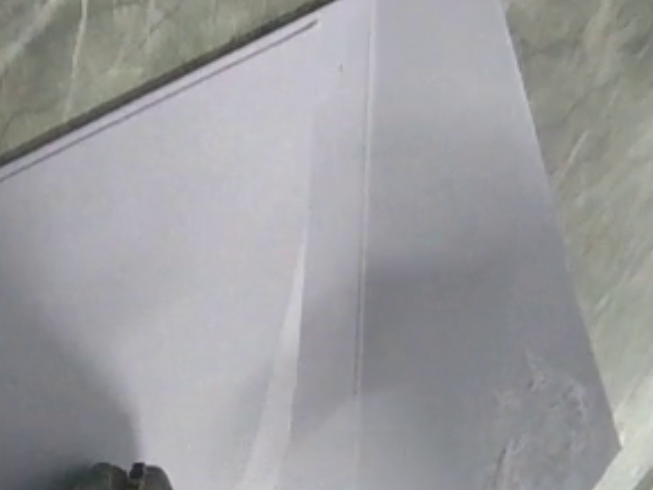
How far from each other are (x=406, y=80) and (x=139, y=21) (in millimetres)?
61

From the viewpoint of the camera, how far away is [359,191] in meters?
0.17

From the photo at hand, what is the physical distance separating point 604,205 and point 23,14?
209 millimetres

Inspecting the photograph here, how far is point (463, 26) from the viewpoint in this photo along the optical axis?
0.583ft

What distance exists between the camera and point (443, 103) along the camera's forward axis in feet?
0.60

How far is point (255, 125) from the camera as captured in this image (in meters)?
0.14

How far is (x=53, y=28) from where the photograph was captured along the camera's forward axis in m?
0.11

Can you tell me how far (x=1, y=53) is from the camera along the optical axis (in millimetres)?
106

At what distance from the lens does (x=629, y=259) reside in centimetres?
32.2

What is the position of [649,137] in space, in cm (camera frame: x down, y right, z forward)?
(-2.8, 8.7, 29.2)

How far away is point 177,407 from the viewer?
0.496 feet

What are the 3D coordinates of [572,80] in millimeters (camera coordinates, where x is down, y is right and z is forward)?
(-35, 52, 232)

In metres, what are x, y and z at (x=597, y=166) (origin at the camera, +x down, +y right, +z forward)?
(-0.019, 0.067, 0.268)

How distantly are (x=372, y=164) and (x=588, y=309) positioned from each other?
0.519ft

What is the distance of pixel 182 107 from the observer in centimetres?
13.1
